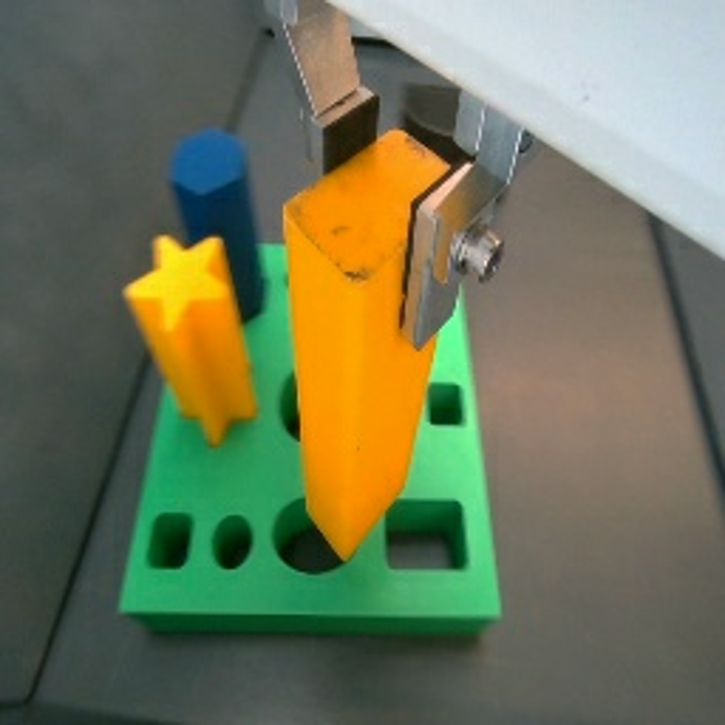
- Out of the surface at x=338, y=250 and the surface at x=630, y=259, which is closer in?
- the surface at x=338, y=250
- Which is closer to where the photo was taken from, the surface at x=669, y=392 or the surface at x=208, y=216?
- the surface at x=208, y=216
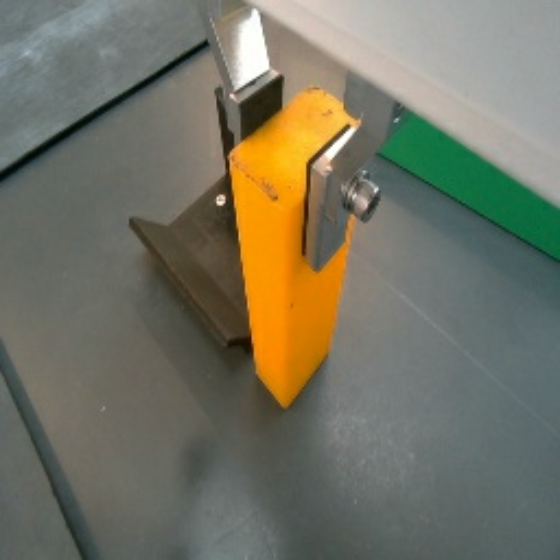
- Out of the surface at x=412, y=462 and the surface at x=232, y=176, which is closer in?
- the surface at x=232, y=176
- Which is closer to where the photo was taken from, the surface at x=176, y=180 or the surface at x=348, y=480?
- the surface at x=348, y=480
